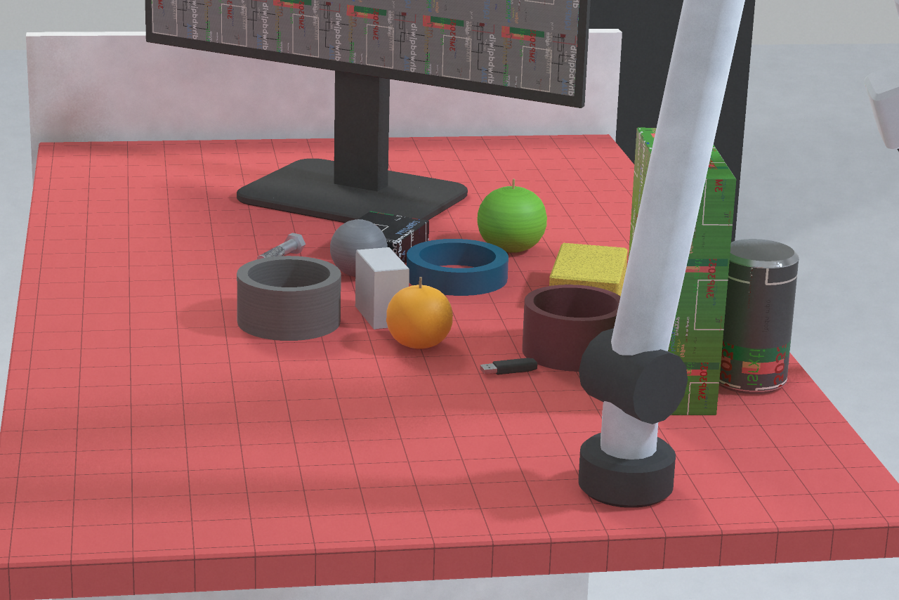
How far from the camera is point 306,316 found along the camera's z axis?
1.79 meters

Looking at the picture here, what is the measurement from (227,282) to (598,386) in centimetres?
56.0

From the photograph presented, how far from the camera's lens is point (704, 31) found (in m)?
1.42

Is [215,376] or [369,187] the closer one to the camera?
[215,376]

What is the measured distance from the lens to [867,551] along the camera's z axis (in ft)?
4.90

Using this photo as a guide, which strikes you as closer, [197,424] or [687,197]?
[687,197]

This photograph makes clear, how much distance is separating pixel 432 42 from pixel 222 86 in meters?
0.39

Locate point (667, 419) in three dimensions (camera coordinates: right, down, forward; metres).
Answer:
(0.182, 0.100, 1.657)

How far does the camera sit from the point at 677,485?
1539 mm

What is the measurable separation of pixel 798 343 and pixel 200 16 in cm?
220.7

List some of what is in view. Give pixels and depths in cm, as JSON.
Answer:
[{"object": "can", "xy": [758, 316], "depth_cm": 168.3}, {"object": "box", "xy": [378, 283], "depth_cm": 181.3}]

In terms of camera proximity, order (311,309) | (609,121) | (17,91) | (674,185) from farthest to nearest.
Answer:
1. (17,91)
2. (609,121)
3. (311,309)
4. (674,185)

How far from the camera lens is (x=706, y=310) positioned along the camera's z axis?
5.358 ft

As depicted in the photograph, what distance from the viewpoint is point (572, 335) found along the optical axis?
5.699ft

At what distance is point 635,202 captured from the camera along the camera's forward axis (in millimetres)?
1731

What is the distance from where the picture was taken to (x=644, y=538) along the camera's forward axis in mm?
1460

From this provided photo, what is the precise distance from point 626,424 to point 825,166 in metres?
4.00

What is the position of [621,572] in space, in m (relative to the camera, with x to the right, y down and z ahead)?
(0.275, 0.437, 3.178)
